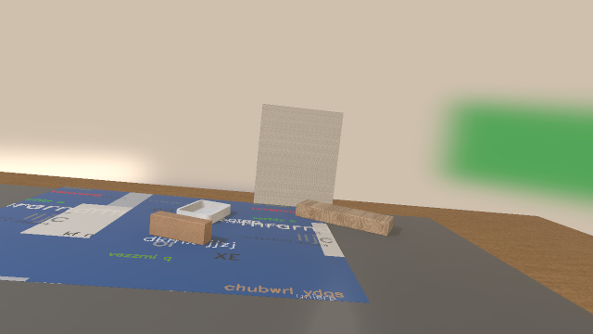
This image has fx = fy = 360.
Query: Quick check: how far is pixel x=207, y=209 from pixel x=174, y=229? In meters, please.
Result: ~0.146 m
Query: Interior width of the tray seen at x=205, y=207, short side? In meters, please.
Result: ~0.050 m
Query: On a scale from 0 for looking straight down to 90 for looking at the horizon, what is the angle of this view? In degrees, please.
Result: ~83°
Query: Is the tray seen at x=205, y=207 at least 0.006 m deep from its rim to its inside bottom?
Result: yes
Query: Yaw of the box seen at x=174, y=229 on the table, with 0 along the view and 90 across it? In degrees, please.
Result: ~76°
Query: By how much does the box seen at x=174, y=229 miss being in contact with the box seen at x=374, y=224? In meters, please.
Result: ~0.199 m
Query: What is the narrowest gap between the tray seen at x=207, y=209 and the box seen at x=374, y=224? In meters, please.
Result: ~0.114 m
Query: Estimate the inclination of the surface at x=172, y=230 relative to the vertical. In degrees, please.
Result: ~0°
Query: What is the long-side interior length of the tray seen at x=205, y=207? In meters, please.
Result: ~0.074 m
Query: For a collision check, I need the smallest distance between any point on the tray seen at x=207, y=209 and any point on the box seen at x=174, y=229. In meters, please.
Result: ~0.056 m
